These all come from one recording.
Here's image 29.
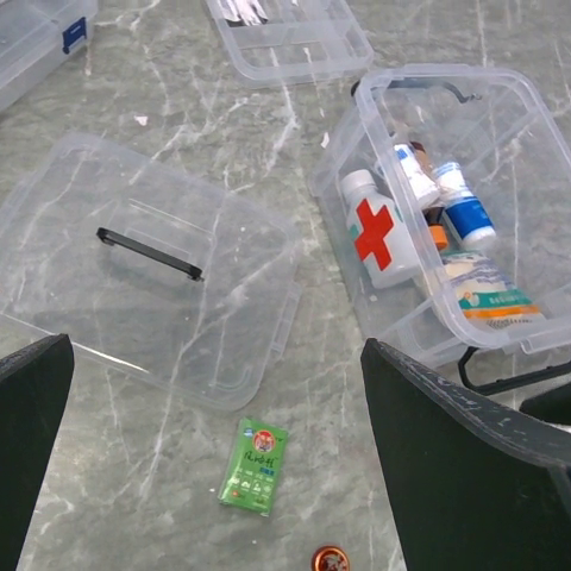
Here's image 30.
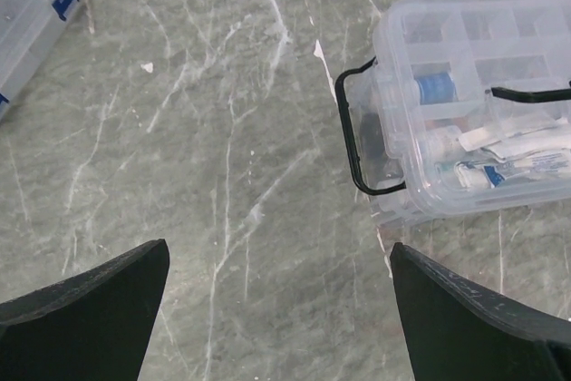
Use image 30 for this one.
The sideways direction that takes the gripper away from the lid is left.
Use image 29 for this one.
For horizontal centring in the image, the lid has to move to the right.
